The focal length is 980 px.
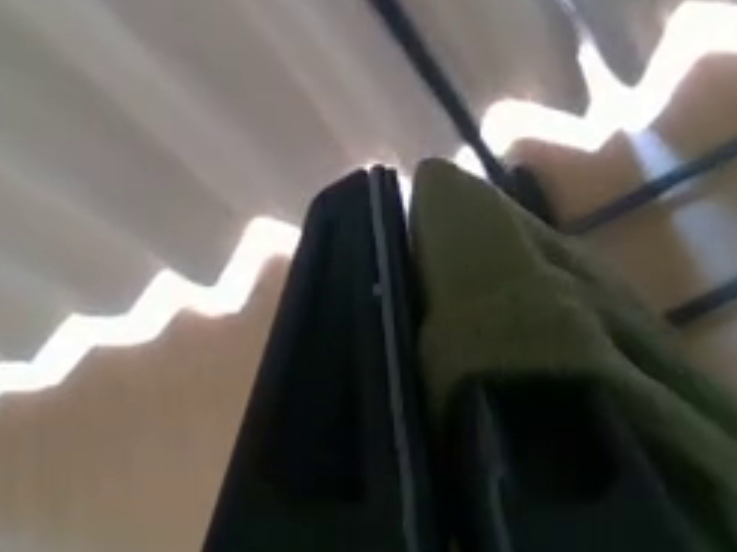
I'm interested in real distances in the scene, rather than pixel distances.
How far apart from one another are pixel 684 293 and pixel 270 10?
580 millimetres

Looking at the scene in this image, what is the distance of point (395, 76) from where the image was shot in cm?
117.8

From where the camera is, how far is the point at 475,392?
0.09m

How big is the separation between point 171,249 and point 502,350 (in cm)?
132.5

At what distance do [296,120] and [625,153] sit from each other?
42.5cm

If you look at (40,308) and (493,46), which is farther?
(40,308)

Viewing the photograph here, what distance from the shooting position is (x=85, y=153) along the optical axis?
3.934 ft

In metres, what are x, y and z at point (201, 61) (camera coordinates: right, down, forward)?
(-0.192, -0.247, 1.106)

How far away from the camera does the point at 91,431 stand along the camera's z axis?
1.50 metres

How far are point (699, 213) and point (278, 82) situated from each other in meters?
0.53

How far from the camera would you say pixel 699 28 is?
1261 mm

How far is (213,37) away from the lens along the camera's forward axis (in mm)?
1087

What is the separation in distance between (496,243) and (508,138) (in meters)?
1.27

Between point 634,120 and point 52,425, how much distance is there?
98.4cm

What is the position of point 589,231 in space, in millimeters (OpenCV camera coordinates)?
(276, -58, 1244)

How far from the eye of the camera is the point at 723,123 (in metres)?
1.23

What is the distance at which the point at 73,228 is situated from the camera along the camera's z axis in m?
1.30

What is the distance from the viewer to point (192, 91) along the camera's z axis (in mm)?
1135

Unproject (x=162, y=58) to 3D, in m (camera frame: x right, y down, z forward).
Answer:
(-0.231, -0.245, 1.081)
